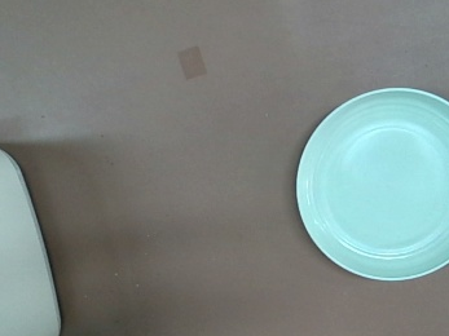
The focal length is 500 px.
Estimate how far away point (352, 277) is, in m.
0.558
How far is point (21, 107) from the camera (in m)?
0.547
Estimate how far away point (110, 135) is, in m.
0.547
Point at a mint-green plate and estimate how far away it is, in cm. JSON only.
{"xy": [394, 169], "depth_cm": 52.8}
